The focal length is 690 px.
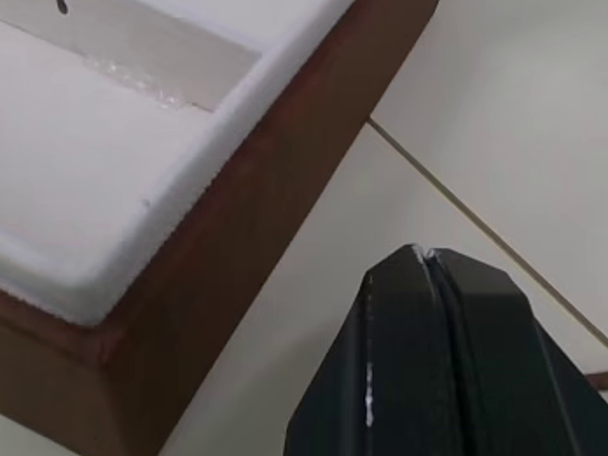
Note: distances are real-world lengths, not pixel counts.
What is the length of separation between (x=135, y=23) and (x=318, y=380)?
12.4cm

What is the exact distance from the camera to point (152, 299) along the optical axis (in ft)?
0.316

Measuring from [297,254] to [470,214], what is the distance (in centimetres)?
4.8

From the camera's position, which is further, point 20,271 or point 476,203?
point 476,203

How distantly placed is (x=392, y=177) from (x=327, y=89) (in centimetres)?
4.8

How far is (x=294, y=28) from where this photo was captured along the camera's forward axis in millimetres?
119

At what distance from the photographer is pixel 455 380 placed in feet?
0.210

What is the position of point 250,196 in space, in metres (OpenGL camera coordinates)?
(-0.009, 0.005, -0.119)

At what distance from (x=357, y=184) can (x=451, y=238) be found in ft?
0.092

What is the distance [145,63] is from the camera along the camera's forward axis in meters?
0.177

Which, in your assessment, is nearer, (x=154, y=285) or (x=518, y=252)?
(x=154, y=285)

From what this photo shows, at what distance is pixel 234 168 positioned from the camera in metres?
0.111

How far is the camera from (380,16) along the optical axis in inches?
6.02

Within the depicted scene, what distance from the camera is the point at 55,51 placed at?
0.614ft

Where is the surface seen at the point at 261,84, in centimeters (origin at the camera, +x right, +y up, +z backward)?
(-0.7, 2.3, -11.3)

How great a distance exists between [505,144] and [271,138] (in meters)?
0.097

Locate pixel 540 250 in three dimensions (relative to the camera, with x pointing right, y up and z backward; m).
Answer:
(0.060, -0.006, -0.170)

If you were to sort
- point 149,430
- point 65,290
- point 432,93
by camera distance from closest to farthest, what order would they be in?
1. point 65,290
2. point 149,430
3. point 432,93

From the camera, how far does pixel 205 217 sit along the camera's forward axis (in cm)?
10.5

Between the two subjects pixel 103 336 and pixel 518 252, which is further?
pixel 518 252

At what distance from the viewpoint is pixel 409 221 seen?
0.563ft

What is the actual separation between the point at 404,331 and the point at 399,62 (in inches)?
5.72

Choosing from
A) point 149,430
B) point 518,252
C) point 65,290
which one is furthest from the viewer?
point 518,252
